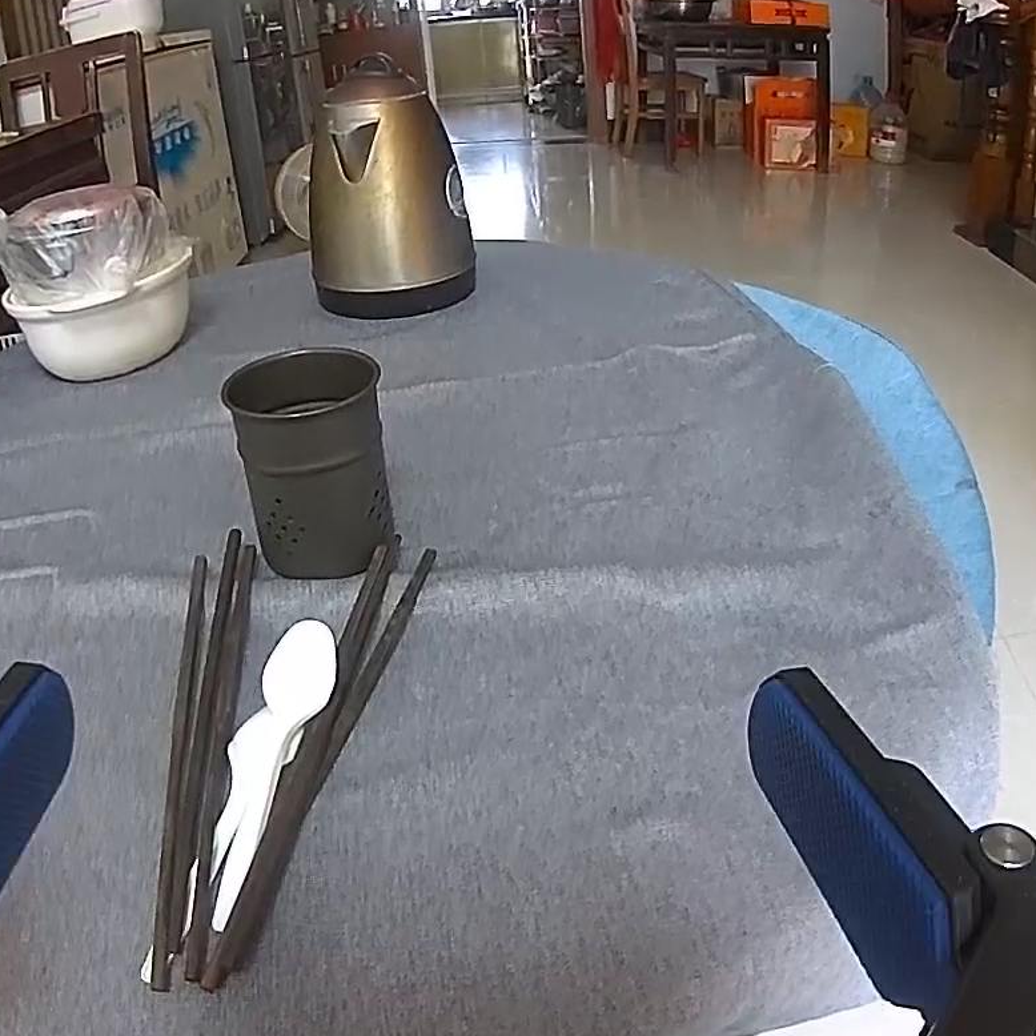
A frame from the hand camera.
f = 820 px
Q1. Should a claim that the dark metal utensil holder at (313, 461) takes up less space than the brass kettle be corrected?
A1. no

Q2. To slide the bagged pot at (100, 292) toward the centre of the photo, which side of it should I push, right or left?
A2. left

